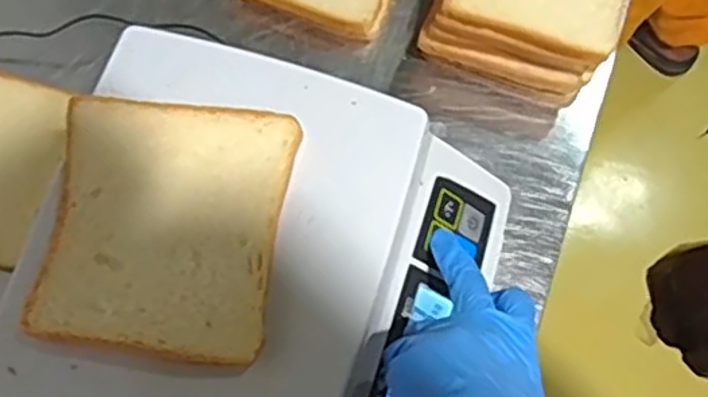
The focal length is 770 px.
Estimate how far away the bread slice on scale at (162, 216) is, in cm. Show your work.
Edges: (186, 105), (139, 353)
Physical span: about 13.4 cm
Span in the image = sqrt((186 - 139)^2 + (353 - 105)^2) = 252 px
Distance = focal length * physical span / span in the image = 770 * 13.4 / 252 = 40.9 cm
